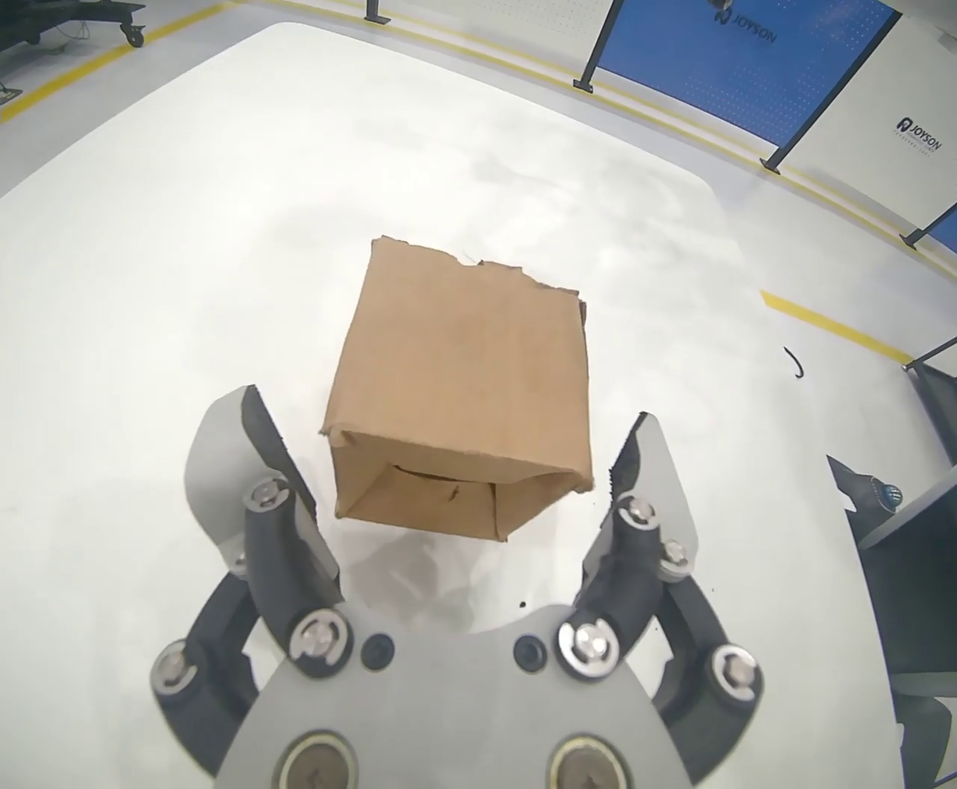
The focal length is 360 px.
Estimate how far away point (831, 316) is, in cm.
156.9
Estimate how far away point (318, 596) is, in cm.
6.6
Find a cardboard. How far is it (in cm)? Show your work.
Location: (457, 426)
Edges: (336, 373), (587, 412)
Span in the image = sqrt((587 - 336)^2 + (412 - 373)^2) = 254 px
True span: about 7.0 cm
Depth = focal length * true span / span in the image = 360 * 7.0 / 254 = 9.9 cm
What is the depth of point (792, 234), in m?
1.925
